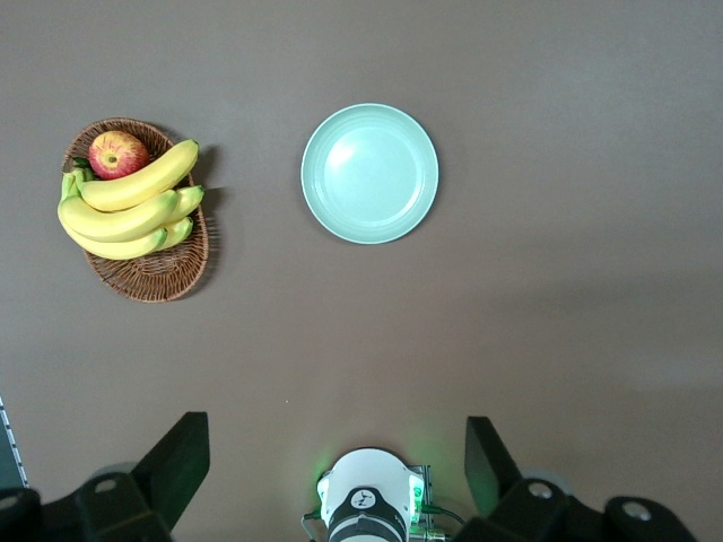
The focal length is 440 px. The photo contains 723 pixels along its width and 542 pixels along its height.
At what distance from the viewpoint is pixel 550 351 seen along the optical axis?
0.701 metres

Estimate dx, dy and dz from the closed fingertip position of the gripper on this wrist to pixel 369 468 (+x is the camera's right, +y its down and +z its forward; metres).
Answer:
(0.019, 0.261, 0.570)

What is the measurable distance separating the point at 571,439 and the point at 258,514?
57.8 cm

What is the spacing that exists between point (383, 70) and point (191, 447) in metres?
0.599

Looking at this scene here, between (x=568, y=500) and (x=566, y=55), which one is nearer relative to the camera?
(x=568, y=500)

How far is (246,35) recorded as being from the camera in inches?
24.33

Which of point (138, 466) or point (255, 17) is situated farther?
point (255, 17)

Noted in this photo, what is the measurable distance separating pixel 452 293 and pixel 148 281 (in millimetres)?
484

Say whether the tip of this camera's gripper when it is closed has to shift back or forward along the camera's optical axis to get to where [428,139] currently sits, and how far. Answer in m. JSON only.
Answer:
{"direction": "forward", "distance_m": 0.446}

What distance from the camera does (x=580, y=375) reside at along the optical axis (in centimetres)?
70.8

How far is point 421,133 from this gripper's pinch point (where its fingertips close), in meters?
0.527

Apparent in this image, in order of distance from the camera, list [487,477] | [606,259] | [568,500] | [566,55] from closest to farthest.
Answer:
[568,500] → [487,477] → [566,55] → [606,259]

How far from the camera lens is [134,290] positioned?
691 millimetres

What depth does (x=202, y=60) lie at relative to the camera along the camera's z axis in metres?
0.629

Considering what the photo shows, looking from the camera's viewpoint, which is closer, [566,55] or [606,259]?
[566,55]

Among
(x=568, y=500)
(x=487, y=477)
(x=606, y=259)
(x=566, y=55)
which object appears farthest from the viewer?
(x=606, y=259)

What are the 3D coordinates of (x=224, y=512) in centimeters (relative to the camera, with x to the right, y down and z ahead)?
(-26.4, 44.3, 81.4)

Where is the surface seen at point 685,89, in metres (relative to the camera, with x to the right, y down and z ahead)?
(0.444, -0.258, 0.603)

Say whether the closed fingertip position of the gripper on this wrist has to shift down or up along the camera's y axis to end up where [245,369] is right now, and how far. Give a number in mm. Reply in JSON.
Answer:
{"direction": "down", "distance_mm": 97}

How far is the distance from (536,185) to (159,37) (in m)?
0.587

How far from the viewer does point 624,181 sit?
0.635 m

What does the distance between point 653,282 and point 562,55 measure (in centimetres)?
36.4

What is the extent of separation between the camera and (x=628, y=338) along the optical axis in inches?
27.08

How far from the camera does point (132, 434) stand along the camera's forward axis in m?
0.786

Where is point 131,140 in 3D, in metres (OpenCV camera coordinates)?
(-0.325, -0.189, 0.606)

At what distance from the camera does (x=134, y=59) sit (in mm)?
634

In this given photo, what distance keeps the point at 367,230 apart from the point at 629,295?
41.7 cm
